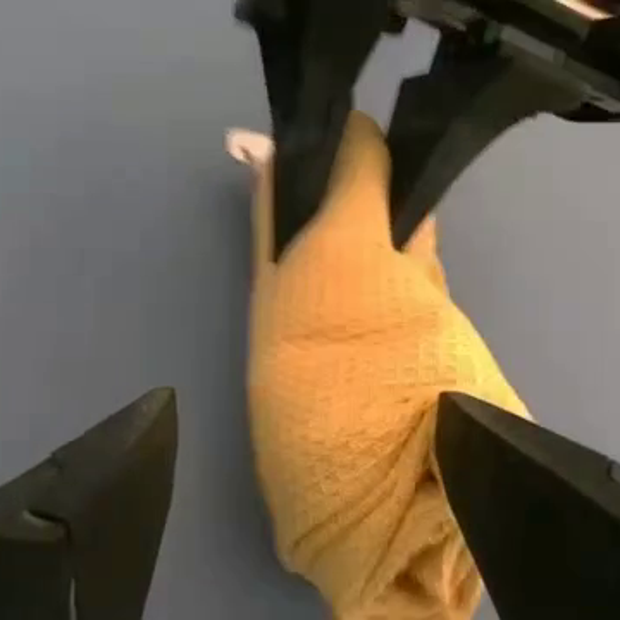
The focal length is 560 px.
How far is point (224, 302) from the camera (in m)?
0.186
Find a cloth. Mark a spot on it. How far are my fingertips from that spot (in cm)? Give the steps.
Where the fingertips would meet: at (305, 407), depth ≈ 10.9 cm
Cloth: at (365, 343), depth ≈ 12.9 cm
Forward = object depth − fingertip depth = 12.9 − 10.9 = 2.0 cm
Right of the fingertips ≈ 1.6 cm
Down from the fingertips ≈ -1.1 cm
Total distance = √(forward² + right² + down²) = √(2.0² + 1.6² + (-1.1)²) = 2.8 cm
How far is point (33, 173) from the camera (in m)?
0.188
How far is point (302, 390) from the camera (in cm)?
12.4
